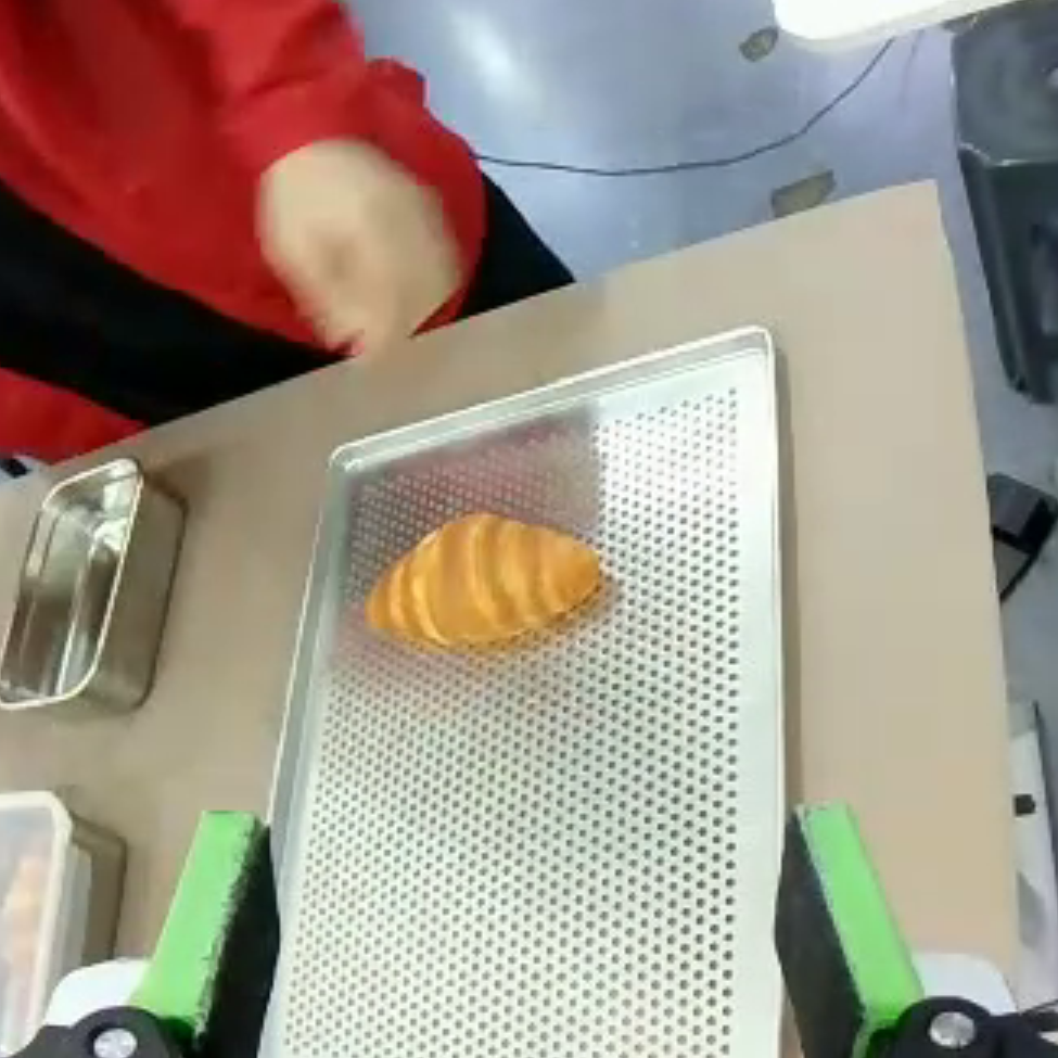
how wide is the croissant at 480,581, more than 5 in?
No
